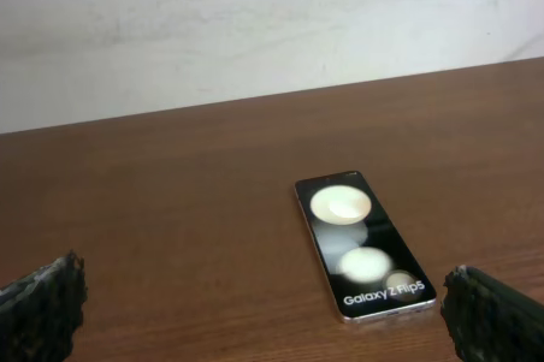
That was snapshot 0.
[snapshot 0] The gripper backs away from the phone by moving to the left.
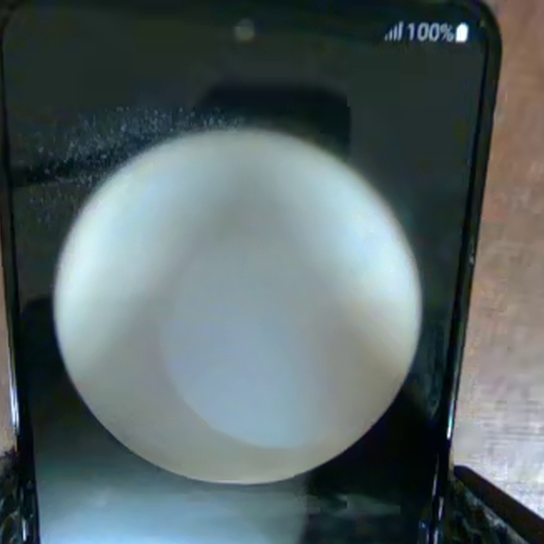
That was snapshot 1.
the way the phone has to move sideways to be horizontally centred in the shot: right.
